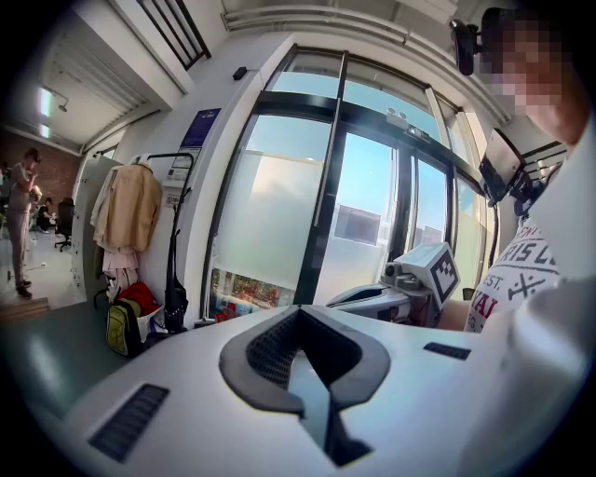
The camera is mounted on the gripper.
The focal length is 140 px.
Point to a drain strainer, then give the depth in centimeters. I can't find the drain strainer in this picture.
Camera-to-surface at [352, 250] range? Approx. 127 cm
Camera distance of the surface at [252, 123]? Approx. 133 cm
